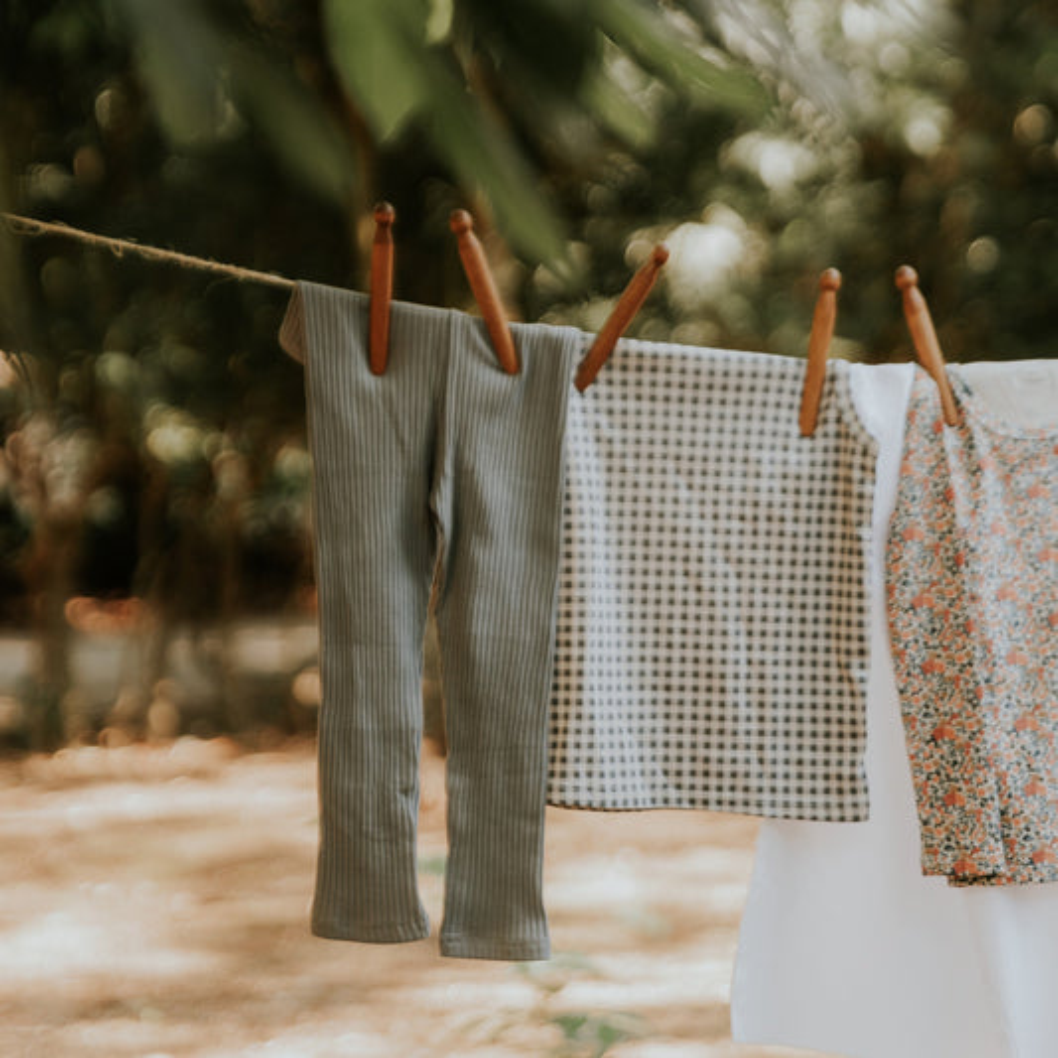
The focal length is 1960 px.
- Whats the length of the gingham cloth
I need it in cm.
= 29.4
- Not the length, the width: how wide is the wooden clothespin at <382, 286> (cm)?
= 1.2
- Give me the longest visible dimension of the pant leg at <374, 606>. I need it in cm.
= 39.4
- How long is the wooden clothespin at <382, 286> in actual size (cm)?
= 10.3
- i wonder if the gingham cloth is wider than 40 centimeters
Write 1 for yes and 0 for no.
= 0
